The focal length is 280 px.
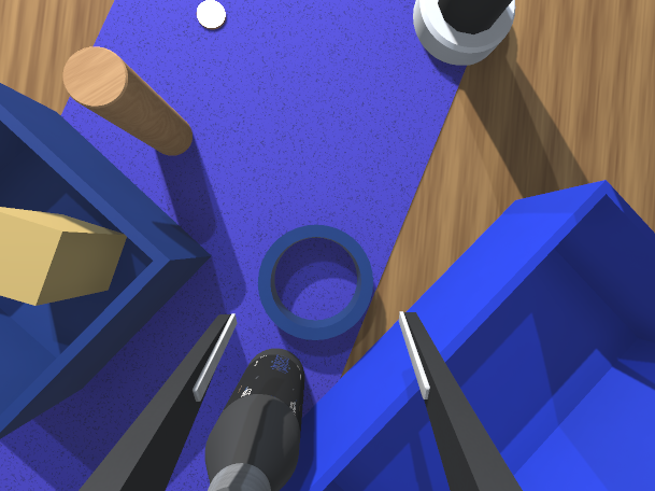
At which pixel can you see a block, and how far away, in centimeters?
(48, 255), 18.5 centimeters

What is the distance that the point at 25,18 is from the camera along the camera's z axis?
249mm

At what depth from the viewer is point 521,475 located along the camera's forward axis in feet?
0.848

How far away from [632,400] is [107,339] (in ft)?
1.398

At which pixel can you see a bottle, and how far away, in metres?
(258, 430), 0.154 metres

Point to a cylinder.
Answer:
(125, 99)

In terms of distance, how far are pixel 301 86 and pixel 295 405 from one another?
263 millimetres

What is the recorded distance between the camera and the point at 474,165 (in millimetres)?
265

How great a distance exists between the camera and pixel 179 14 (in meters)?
0.252

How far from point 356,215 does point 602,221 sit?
185 millimetres

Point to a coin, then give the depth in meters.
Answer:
(211, 14), 0.252 meters

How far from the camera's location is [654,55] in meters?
0.273

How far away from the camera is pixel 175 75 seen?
25.2cm

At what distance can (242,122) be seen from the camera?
0.837ft

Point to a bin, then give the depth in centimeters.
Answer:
(526, 367), 26.3 centimeters

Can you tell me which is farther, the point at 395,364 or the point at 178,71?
the point at 178,71

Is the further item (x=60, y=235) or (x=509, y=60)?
(x=509, y=60)

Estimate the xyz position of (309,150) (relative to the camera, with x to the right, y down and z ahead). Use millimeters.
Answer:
(-16, -89, 257)

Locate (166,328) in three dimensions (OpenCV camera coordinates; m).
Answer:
(-0.143, 0.073, 0.253)

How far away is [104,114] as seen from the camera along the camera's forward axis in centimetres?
17.3

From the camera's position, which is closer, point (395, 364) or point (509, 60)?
point (395, 364)

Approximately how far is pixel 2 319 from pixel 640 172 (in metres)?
0.601
